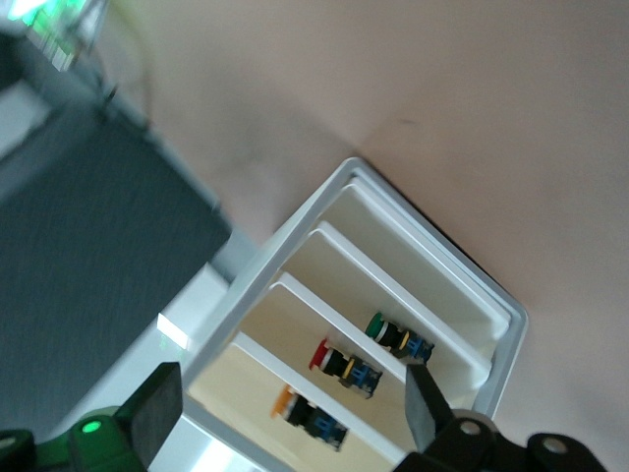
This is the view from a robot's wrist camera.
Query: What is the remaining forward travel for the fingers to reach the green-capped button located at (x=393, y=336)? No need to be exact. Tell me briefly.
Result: The green-capped button located at (x=393, y=336) is 289 millimeters ahead.
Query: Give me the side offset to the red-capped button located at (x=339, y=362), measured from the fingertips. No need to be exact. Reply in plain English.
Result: 35 millimeters to the right to line up with the red-capped button located at (x=339, y=362).
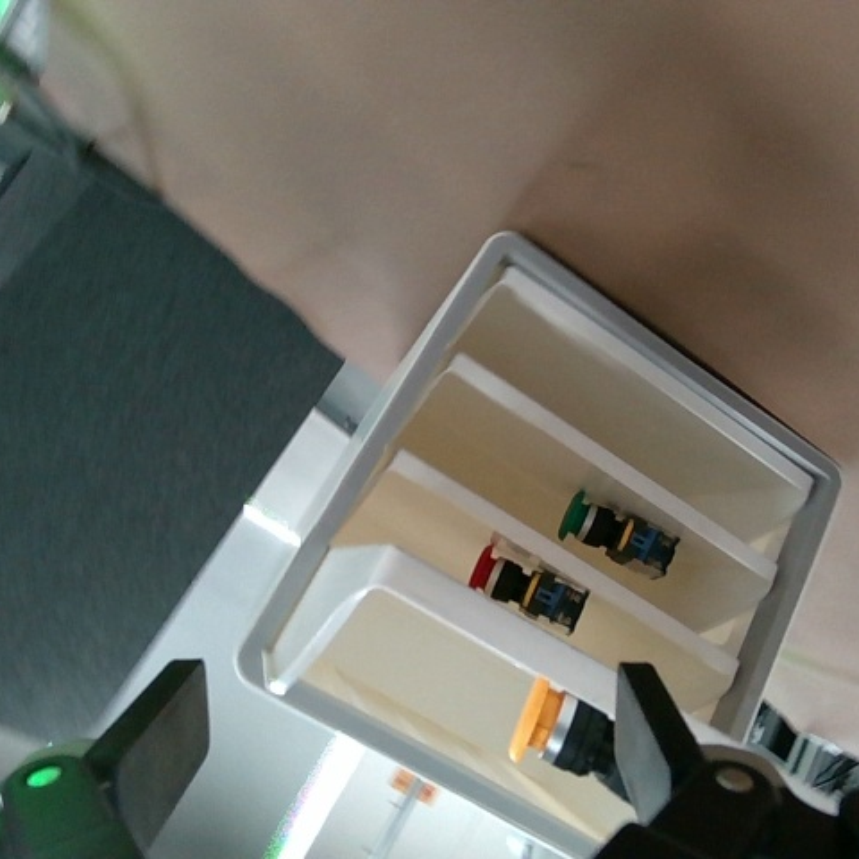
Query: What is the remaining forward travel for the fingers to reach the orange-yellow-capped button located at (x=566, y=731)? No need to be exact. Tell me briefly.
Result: The orange-yellow-capped button located at (x=566, y=731) is 108 millimeters ahead.
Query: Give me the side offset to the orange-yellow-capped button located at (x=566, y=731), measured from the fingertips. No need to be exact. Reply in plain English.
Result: 55 millimeters to the right to line up with the orange-yellow-capped button located at (x=566, y=731).
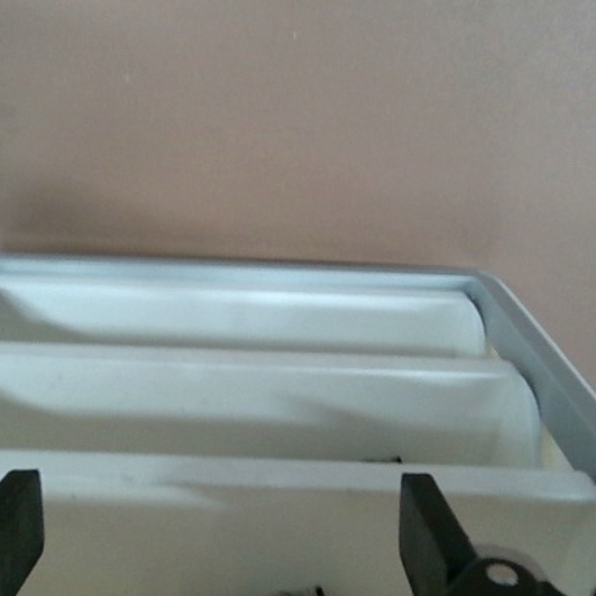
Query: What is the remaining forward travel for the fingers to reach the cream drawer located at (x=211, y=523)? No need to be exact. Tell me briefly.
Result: The cream drawer located at (x=211, y=523) is 29 millimeters ahead.
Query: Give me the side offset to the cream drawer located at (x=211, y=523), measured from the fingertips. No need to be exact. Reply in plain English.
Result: 6 millimeters to the left to line up with the cream drawer located at (x=211, y=523).
